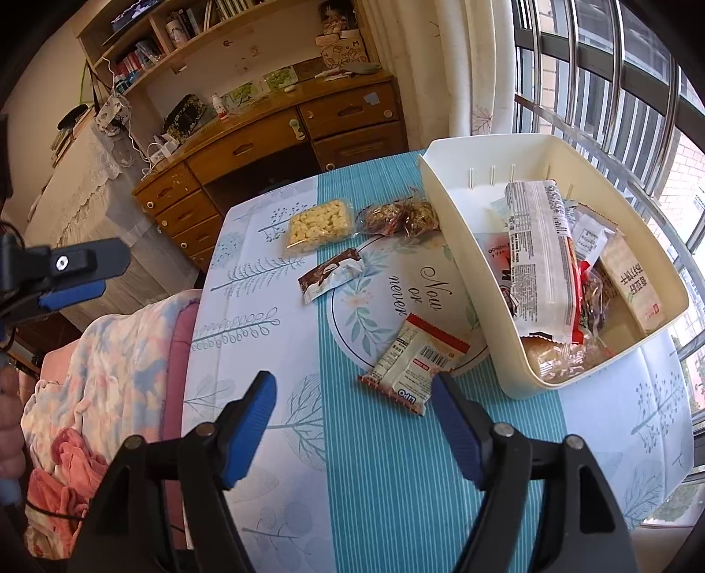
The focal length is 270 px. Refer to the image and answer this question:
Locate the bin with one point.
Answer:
(445,221)

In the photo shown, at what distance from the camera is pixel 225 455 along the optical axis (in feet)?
0.214

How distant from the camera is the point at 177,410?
486 millimetres

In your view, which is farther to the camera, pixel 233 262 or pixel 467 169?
pixel 233 262

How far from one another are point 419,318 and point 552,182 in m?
0.202

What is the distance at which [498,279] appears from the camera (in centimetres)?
22.0

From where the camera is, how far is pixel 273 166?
4.178 ft

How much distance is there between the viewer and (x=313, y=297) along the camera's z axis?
0.312 meters

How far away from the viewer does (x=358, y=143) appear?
87.7 centimetres

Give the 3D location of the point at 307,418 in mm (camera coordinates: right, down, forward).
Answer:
(-46, 115, 249)

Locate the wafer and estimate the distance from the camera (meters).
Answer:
(410, 366), 0.238 meters

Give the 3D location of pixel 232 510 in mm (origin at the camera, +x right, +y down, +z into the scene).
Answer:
(-132, 226, 207)

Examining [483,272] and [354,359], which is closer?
[483,272]

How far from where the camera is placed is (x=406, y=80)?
0.575 metres

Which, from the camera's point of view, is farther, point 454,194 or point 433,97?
point 433,97

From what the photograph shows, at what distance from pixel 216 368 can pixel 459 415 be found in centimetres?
31.3

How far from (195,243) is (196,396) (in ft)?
3.728

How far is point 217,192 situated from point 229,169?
177 mm

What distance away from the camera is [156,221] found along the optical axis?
1.060 meters
